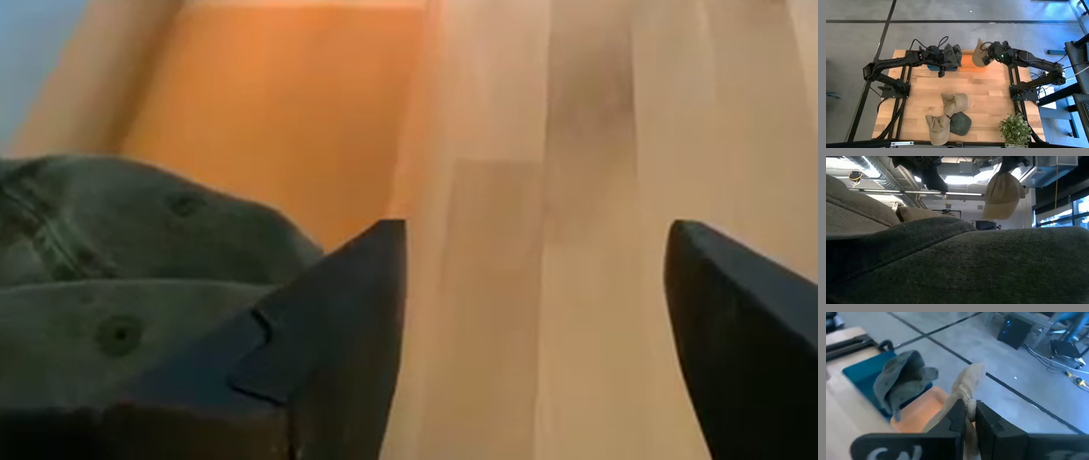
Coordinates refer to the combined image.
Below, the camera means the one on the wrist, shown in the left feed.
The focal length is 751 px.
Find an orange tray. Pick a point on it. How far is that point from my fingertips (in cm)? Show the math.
Where the fingertips would meet: pixel (529, 256), depth ≈ 11.0 cm
Orange tray: pixel (269, 82), depth ≈ 43.8 cm
Ahead = object depth − fingertip depth = 43.8 − 11.0 = 32.8 cm
Right of the fingertips ≈ -12.2 cm
Down from the fingertips ≈ -4.4 cm
Total distance = √(ahead² + right² + down²) = √(32.8² + (-12.2)² + (-4.4)²) = 35.3 cm
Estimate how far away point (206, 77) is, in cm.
44.3
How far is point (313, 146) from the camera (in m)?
0.411
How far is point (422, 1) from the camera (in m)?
0.467
